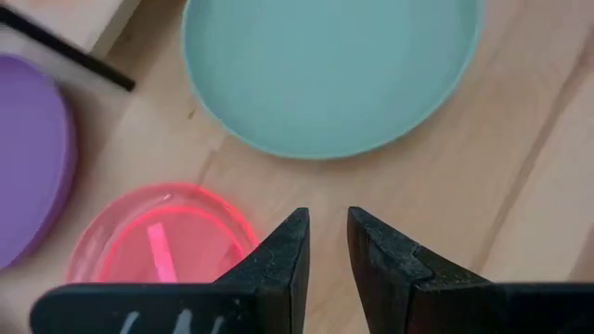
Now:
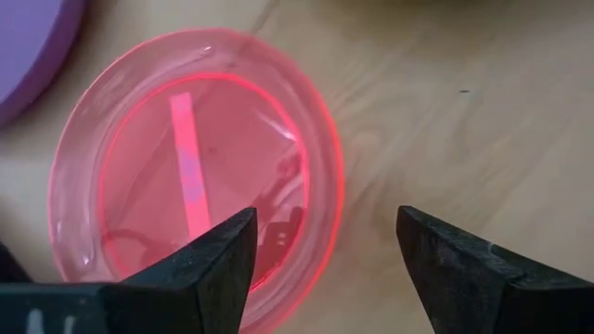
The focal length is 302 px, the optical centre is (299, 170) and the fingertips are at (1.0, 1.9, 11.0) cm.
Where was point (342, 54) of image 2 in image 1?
[262, 189]
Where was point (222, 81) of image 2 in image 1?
[183, 213]
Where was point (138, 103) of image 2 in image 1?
[124, 233]
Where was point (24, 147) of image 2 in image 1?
[35, 275]
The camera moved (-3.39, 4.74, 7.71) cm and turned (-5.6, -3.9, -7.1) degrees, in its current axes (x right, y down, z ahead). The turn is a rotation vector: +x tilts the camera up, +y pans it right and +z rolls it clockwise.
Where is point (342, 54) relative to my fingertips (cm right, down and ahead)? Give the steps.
Match in image 1: (262, 189)
Lens distortion: small
Without the rotation = (262, 189) rotated by (5.6, 3.9, 7.1) degrees = (282, 156)
Shift in y = 156 - 54 = 102 px
Pixels from centre = 156 - 170 = -14 px
Depth = (focal length * move down - pixels from centre * move ahead) / shift = (302 * 4.74 - (-14) * 7.71) / 102 = (1431.48 - (-107.94)) / 102 = 1539.42 / 102 = 15.1 cm
Right of the camera = (x - centre x) * depth / focal length = (342 - 299) * 15.1 / 302 = 2.1 cm
Down from the camera = (y - centre y) * depth / focal length = (54 - 170) * 15.1 / 302 = -5.8 cm
From the fingertips = (right, down, depth) - fingertips = (2.1, -5.8, 15.1) - (1.0, 1.9, 11.0) = (1.1, -7.7, 4.1) cm
Between the fingers? no
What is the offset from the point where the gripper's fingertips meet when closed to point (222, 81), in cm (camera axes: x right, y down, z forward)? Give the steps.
Match in image 1: (183, 213)
Lens distortion: small
Without the rotation = (183, 213) rotated by (5.6, 3.9, 7.1) degrees = (204, 170)
Shift in y = 170 - 81 = 89 px
Pixels from centre = 170 - 170 = 0 px
Depth = (focal length * move down - pixels from centre * move ahead) / shift = (302 * 4.74 - 0 * 7.71) / 89 = (1431.48 - 0) / 89 = 1431.48 / 89 = 16.1 cm
Right of the camera = (x - centre x) * depth / focal length = (222 - 299) * 16.1 / 302 = -4.1 cm
Down from the camera = (y - centre y) * depth / focal length = (81 - 170) * 16.1 / 302 = -4.7 cm
From the fingertips = (right, down, depth) - fingertips = (-4.1, -4.7, 16.1) - (1.0, 1.9, 11.0) = (-5.1, -6.6, 5.1) cm
Between the fingers? no
